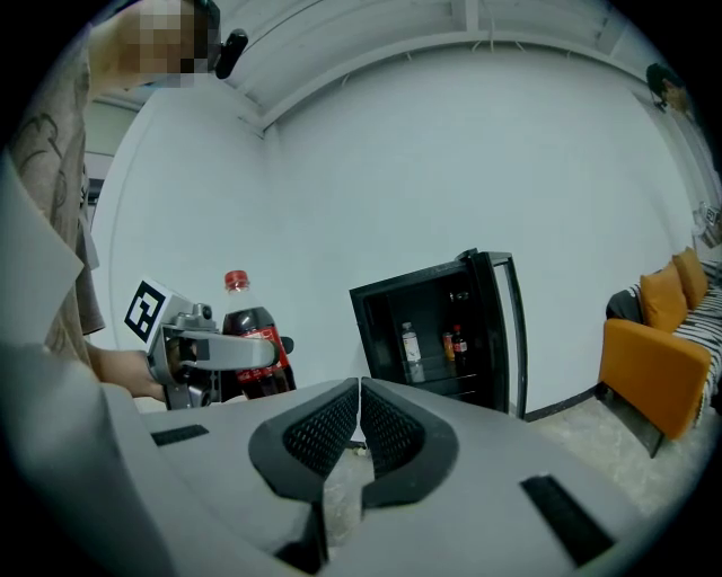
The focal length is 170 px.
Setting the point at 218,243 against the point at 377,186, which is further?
the point at 377,186

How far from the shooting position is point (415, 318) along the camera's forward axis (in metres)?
0.778

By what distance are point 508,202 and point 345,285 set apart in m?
1.020

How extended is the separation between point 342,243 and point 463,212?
686mm

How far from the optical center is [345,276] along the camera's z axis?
97.0 cm

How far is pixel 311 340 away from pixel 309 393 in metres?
1.040

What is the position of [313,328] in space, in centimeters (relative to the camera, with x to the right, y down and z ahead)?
(-30.4, 24.5, 104.4)

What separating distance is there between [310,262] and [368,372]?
759mm

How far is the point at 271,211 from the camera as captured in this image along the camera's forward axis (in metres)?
1.102

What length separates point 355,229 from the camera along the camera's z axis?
94.4 cm

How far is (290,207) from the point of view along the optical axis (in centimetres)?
108.0

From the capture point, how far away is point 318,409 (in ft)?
0.235

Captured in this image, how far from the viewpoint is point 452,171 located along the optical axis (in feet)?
2.516

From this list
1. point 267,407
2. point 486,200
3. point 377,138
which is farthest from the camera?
point 377,138

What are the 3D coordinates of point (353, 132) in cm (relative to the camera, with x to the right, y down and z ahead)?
(-5.1, -109.6, 93.4)

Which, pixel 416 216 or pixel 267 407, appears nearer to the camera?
pixel 267 407

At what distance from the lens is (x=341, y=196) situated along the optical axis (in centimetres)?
96.7

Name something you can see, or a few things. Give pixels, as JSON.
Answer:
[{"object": "clear bottle", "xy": [412, 353]}]
